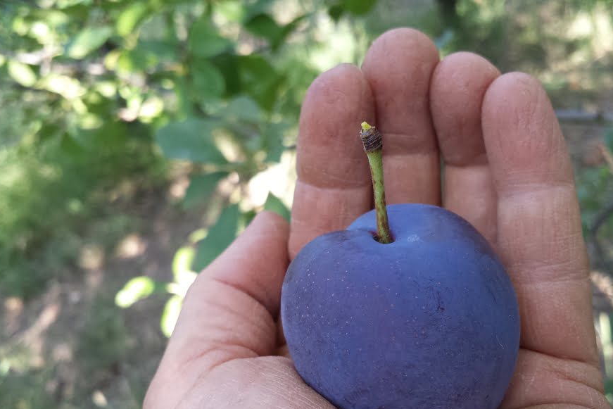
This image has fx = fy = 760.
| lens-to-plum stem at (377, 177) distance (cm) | 15.3 |
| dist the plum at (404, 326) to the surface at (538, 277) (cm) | 5.4 |
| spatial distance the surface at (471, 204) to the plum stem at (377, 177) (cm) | 5.7 |
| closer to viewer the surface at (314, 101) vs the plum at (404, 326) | plum at (404, 326) |
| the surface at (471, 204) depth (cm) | 20.1 |
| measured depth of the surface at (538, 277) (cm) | 18.2 |
